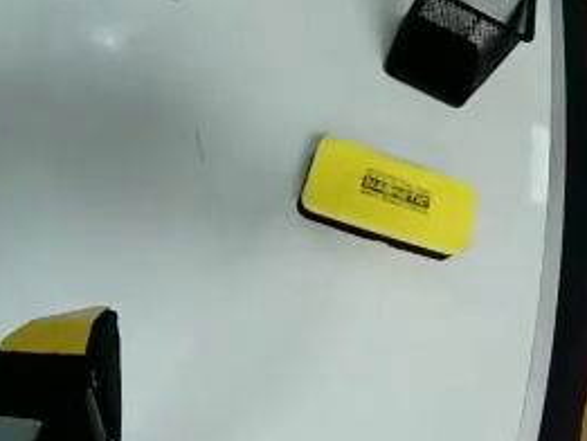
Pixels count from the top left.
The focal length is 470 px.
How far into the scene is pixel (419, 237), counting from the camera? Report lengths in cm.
Approximately 28.6 cm.
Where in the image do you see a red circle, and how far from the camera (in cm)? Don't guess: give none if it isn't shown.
none
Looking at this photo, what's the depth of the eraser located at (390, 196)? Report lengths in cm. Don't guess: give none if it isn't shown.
Approximately 28.8 cm.
